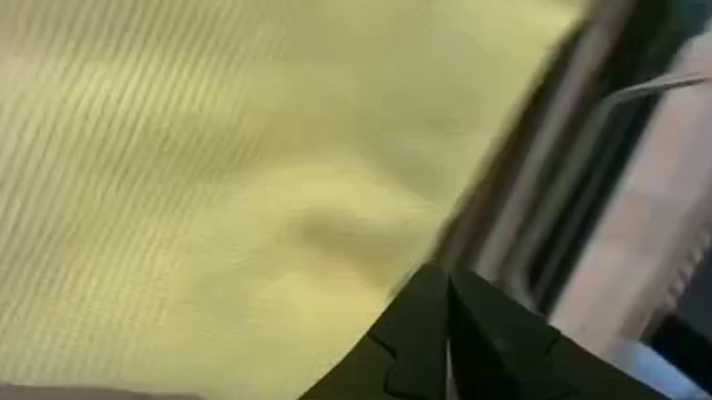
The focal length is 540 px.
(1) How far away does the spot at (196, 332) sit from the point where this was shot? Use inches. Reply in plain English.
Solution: The camera sees the spot at (196, 332) at a depth of 7.6 inches.
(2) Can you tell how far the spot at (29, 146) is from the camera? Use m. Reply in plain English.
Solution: Seen from the camera, the spot at (29, 146) lies at a depth of 0.142 meters.
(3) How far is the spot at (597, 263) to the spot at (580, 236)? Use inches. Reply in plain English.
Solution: The estimated distance from the spot at (580, 236) to the spot at (597, 263) is 1.1 inches.
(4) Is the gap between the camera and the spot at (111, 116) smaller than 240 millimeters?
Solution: Yes.
